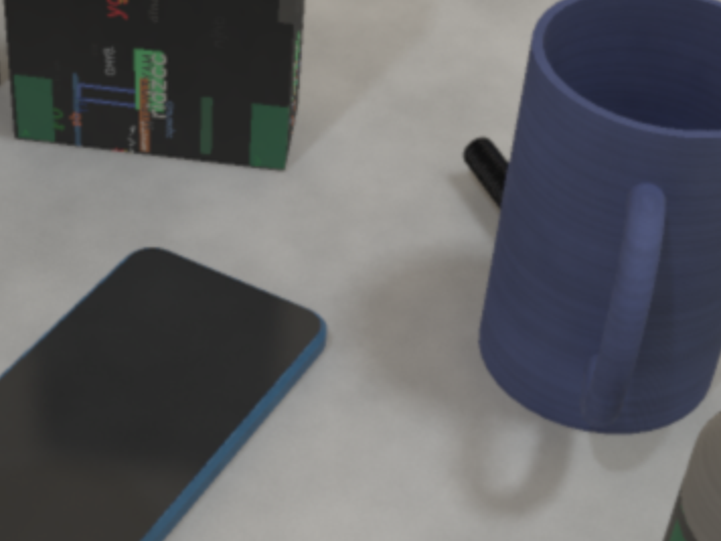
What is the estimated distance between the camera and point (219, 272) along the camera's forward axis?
50.4 centimetres

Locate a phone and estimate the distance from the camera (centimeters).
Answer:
[124,430], 44.9 centimeters

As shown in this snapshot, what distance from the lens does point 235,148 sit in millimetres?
555

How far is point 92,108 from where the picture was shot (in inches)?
21.66

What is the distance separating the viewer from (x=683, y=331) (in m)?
0.453

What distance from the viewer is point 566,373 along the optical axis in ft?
1.524
